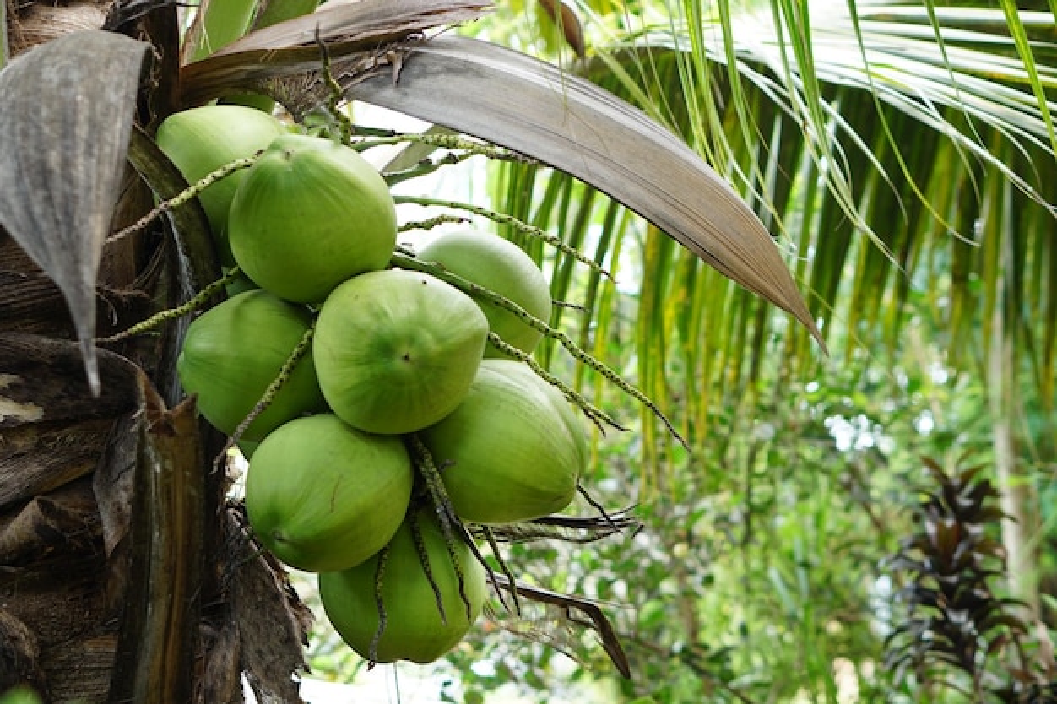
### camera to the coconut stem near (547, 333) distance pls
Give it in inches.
Maybe 78.5 in.

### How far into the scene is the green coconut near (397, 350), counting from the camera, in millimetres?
Estimated at 1804 mm.

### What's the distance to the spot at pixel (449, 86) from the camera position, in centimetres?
Close to 205.9 cm.

